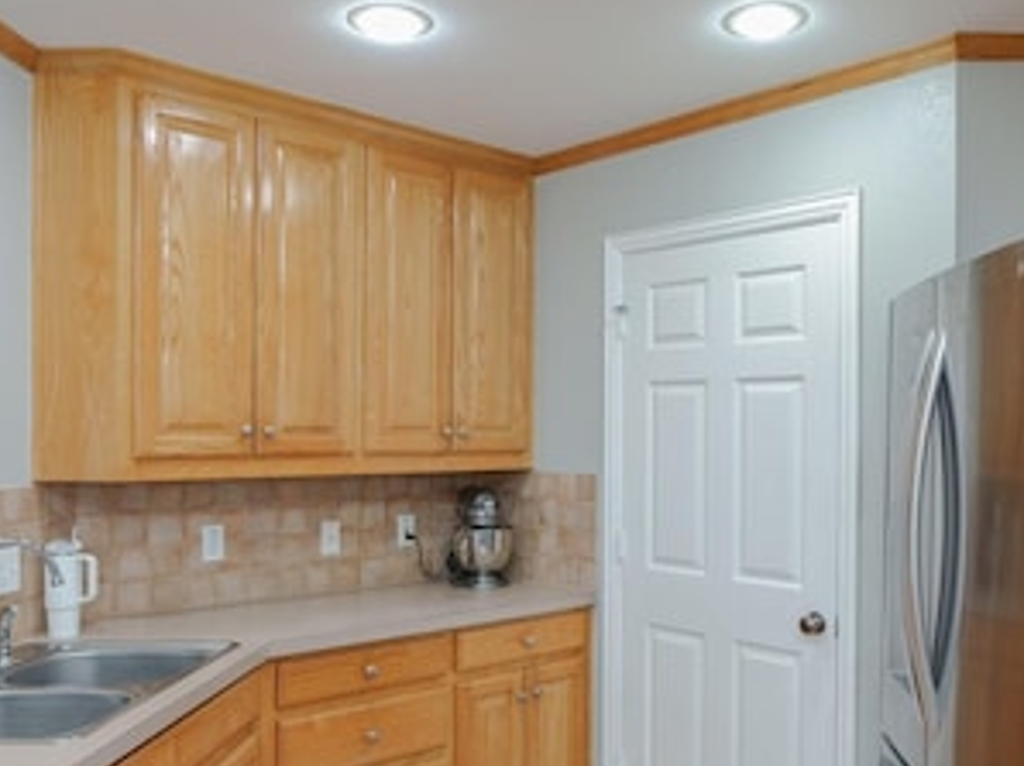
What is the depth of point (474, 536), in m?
3.387
